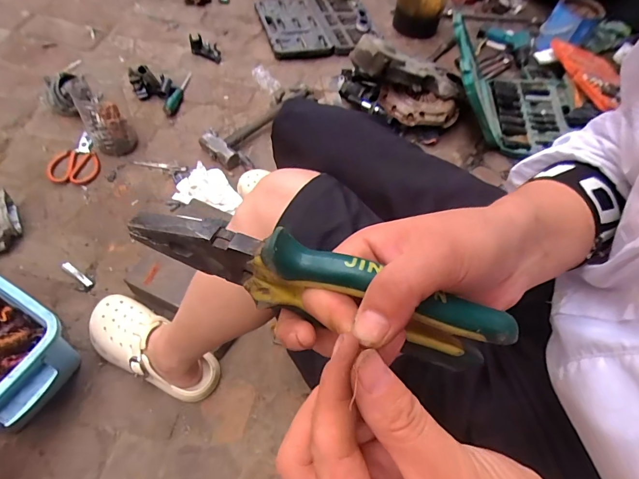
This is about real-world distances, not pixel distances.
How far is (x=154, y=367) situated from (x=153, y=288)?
0.160 meters

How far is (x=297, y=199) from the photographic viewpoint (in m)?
0.358

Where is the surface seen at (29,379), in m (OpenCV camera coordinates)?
(-0.409, 0.197, 0.543)

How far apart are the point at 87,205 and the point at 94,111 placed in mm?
203

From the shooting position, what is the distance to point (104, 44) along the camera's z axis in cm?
107.1

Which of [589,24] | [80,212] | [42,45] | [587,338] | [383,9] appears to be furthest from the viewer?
[383,9]

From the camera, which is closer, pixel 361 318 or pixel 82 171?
pixel 361 318

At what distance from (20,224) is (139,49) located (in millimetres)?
614

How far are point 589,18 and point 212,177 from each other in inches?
54.31

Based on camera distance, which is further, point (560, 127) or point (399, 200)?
point (560, 127)

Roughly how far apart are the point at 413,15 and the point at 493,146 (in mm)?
580

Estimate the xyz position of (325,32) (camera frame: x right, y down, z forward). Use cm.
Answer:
(1.8, -67.2, 125.1)

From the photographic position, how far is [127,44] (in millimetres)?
1089

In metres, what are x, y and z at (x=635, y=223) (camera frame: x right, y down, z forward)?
(0.197, -0.010, 0.240)

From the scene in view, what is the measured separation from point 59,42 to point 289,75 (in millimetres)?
625

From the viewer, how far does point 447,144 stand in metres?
1.081

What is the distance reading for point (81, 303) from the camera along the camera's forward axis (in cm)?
72.8

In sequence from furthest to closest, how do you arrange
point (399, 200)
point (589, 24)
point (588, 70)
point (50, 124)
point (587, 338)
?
point (589, 24), point (588, 70), point (50, 124), point (399, 200), point (587, 338)

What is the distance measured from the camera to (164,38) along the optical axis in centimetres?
113.7

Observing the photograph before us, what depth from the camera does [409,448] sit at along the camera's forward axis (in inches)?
5.55

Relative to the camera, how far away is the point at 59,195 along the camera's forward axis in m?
0.839

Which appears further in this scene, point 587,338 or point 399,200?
point 399,200

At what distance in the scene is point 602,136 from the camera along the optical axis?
0.306 meters
